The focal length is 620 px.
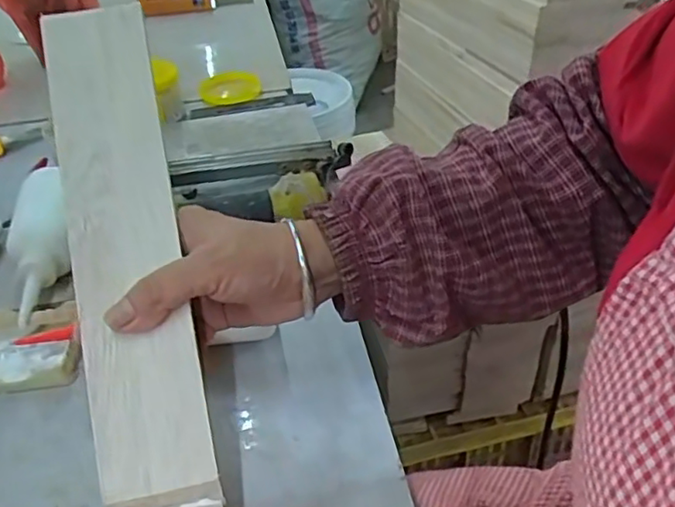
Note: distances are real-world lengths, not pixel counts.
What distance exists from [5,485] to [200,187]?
0.310 m

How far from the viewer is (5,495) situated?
1.222 feet

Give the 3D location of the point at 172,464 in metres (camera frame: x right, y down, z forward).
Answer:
(-0.082, 0.104, 0.307)

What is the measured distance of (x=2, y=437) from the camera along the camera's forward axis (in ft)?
1.347

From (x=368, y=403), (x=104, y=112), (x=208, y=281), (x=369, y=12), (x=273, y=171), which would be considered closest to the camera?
(x=208, y=281)

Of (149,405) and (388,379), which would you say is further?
(388,379)

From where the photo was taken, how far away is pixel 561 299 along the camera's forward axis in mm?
355

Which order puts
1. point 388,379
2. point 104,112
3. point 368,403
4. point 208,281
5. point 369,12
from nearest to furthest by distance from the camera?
1. point 208,281
2. point 104,112
3. point 368,403
4. point 388,379
5. point 369,12

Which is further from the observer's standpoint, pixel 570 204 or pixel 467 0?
pixel 467 0

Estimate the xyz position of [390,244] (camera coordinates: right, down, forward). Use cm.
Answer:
(2.8, -0.5, 32.5)

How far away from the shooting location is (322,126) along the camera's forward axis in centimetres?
144.8

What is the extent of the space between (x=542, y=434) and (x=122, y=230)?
69.4cm

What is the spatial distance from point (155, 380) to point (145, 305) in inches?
1.59

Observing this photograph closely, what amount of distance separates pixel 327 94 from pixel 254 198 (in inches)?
41.03

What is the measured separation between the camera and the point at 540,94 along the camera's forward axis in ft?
1.140

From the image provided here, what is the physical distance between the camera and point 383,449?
0.384 meters

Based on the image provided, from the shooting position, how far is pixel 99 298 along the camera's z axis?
32.4 centimetres

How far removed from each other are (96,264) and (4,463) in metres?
0.164

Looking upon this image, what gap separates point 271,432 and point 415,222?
0.174 metres

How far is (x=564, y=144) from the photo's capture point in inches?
12.84

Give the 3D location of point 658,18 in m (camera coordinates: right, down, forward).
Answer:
(0.148, -0.109, 0.288)

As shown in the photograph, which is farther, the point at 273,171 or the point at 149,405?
the point at 273,171

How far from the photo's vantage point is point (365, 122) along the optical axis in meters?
2.089
